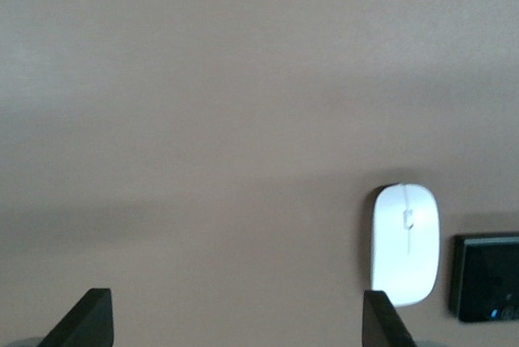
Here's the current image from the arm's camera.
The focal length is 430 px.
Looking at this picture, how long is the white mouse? 11.0 cm
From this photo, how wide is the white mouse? 5.9 cm
